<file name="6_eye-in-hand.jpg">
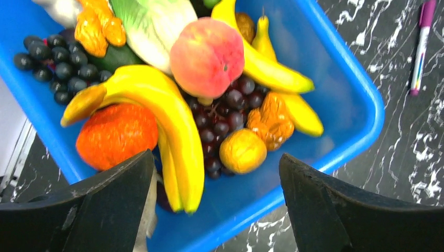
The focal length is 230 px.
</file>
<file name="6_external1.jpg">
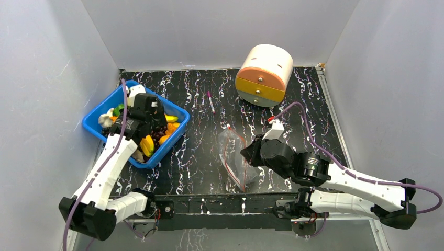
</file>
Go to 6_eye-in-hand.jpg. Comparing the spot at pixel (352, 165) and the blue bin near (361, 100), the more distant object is the spot at pixel (352, 165).
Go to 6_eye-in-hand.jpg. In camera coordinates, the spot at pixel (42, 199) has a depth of 7.3 cm.
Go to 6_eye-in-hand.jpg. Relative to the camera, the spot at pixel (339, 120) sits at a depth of 25.2 cm.
